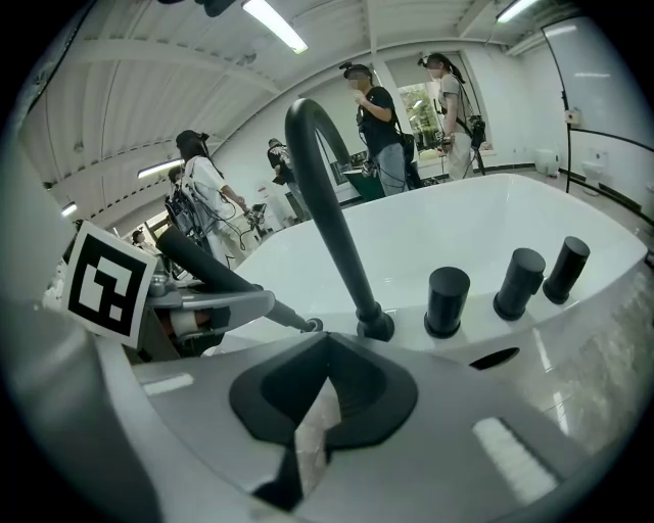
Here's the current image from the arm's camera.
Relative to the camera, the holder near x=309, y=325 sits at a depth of 242 mm.
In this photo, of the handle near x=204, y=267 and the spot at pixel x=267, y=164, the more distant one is the spot at pixel x=267, y=164.
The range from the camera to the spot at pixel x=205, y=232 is 871 mm.
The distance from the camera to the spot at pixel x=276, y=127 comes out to 2483 mm.
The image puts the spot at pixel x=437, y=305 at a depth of 136 mm.
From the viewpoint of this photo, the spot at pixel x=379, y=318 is 183 mm away.
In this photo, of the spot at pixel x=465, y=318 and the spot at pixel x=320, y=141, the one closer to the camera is the spot at pixel x=465, y=318.
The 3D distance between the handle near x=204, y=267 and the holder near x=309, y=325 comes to 176 mm.
